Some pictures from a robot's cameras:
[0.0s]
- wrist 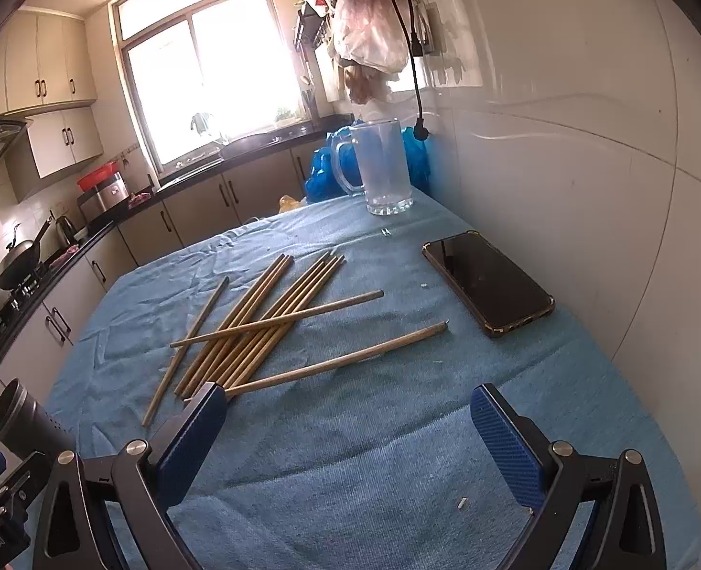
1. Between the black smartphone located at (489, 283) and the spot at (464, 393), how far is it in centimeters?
12.3 centimeters.
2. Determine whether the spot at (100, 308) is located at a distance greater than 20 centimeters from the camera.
Yes.
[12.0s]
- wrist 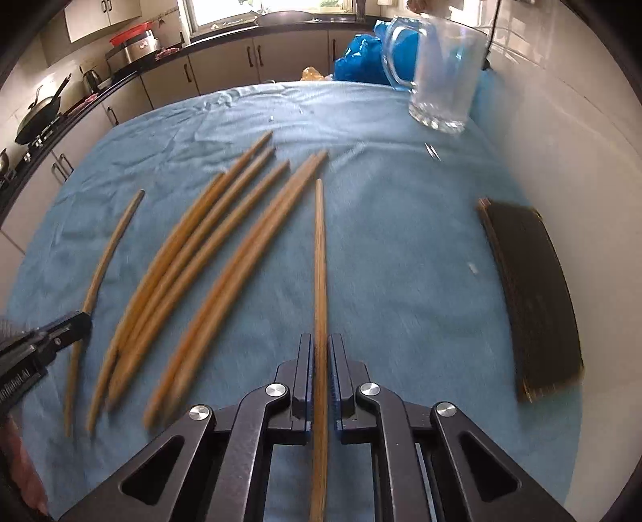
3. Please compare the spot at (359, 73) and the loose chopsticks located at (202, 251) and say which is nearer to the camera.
The loose chopsticks located at (202, 251).
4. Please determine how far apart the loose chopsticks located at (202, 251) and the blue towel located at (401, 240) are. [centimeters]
13.3 centimeters.
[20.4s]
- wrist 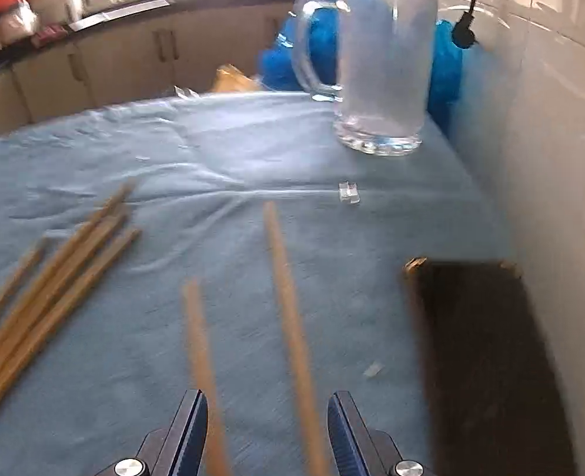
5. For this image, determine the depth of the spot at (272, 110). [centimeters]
37.1 centimeters.
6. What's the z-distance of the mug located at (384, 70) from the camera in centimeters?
27.0 centimeters.
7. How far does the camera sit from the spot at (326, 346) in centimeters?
17.0 centimeters.
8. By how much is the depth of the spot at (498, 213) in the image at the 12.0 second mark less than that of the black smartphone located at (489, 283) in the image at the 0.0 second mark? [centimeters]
10.6 centimeters.
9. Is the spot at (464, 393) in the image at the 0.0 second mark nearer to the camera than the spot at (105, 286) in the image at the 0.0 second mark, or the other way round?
The spot at (464, 393) in the image at the 0.0 second mark.
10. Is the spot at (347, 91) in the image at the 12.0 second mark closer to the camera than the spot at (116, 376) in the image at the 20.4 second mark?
No.
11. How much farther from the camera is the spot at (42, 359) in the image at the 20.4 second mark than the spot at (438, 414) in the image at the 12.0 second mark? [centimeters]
9.4 centimeters.
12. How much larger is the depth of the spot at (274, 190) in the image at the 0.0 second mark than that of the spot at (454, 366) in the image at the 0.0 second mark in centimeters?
119.3 centimeters.
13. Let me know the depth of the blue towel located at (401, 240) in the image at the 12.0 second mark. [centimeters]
15.7 centimeters.
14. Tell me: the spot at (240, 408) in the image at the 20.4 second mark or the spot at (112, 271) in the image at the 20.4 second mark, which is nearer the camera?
The spot at (240, 408) in the image at the 20.4 second mark.
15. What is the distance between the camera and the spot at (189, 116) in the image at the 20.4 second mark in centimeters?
36.8 centimeters.
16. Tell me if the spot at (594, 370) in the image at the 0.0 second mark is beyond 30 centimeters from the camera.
No.
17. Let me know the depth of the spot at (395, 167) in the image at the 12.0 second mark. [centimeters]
19.4 centimeters.
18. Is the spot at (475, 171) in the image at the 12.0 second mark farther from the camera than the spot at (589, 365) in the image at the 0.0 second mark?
Yes.
